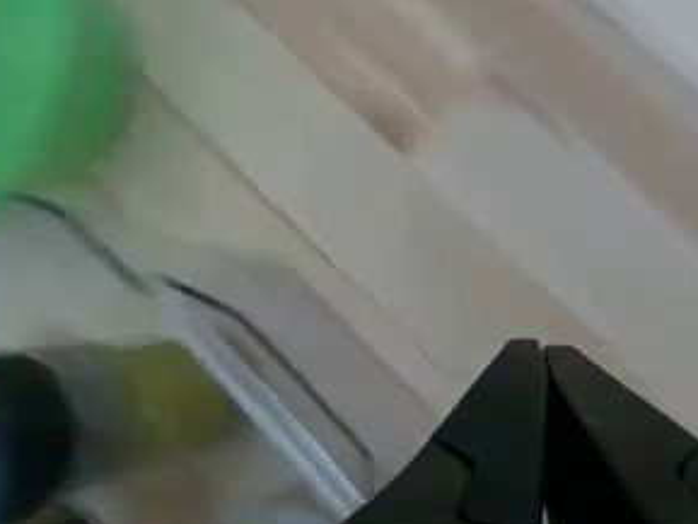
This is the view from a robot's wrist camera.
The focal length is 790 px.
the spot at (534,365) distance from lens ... 3.7 in
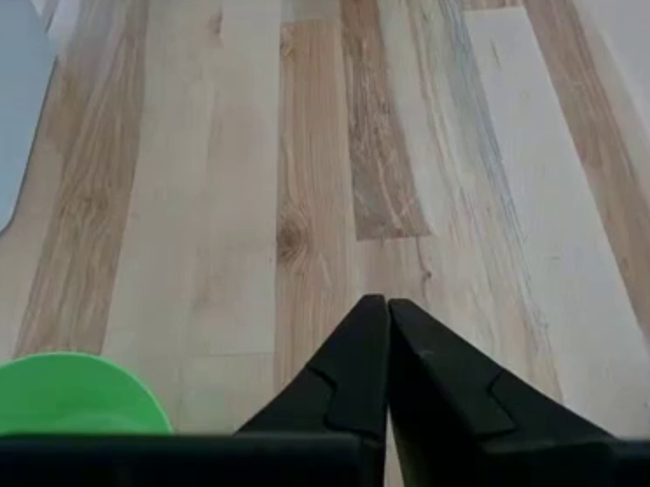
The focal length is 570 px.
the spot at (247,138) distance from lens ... 14.0 in
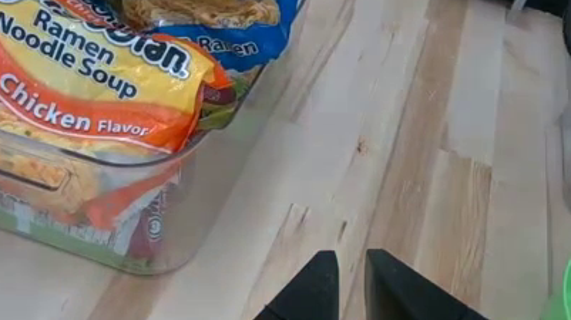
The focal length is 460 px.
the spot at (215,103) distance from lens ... 9.8 in
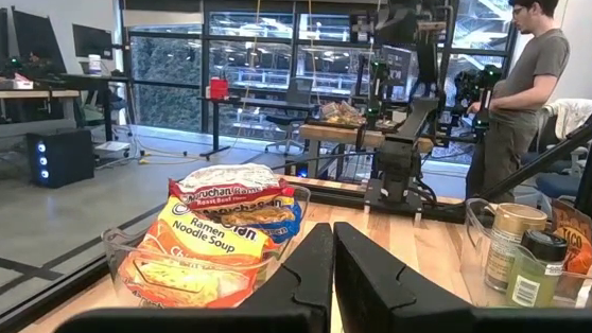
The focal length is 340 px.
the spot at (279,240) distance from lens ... 14.9 in
